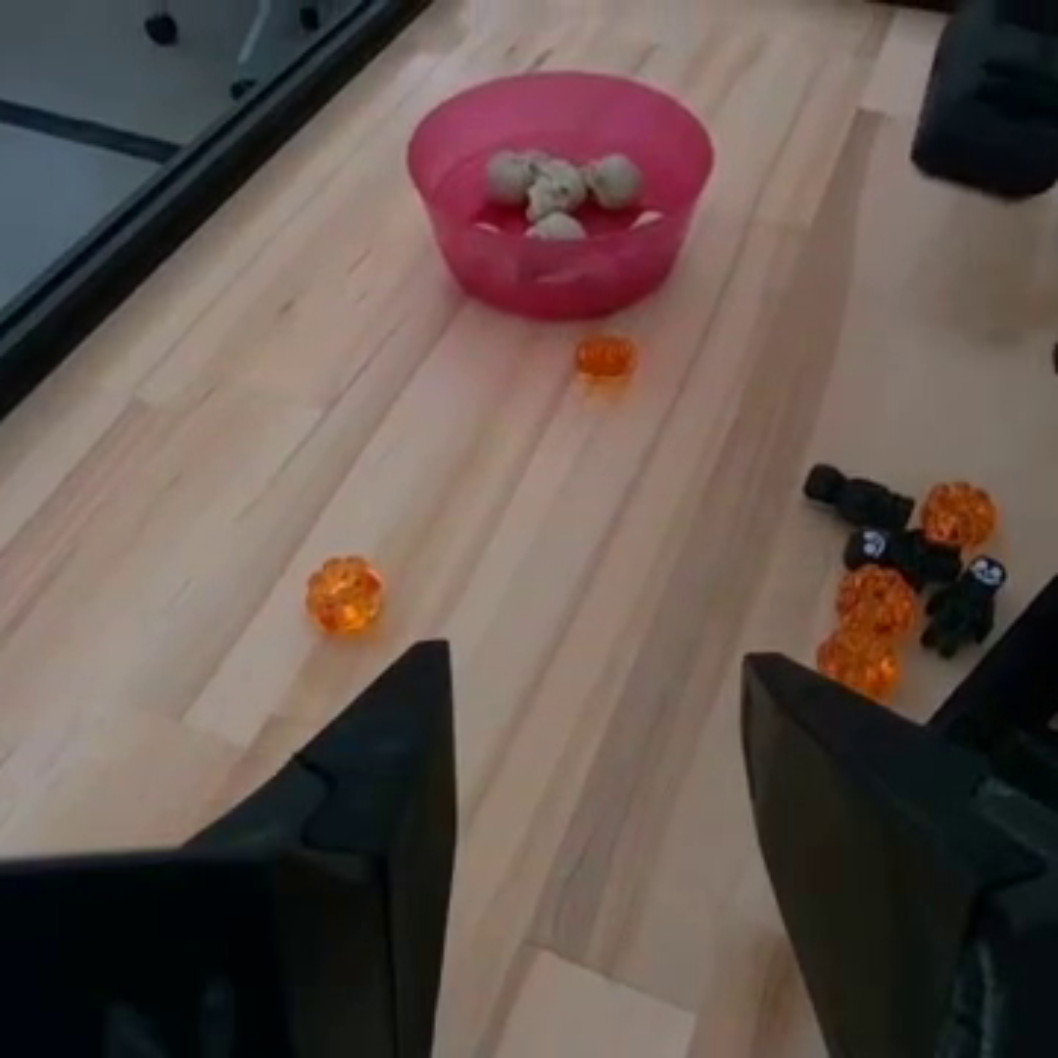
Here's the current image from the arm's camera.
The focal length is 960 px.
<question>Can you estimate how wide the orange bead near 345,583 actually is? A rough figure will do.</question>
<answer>approximately 2 centimeters</answer>
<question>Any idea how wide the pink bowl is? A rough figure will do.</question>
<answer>approximately 11 centimeters</answer>
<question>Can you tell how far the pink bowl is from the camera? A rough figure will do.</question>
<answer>approximately 41 centimeters</answer>
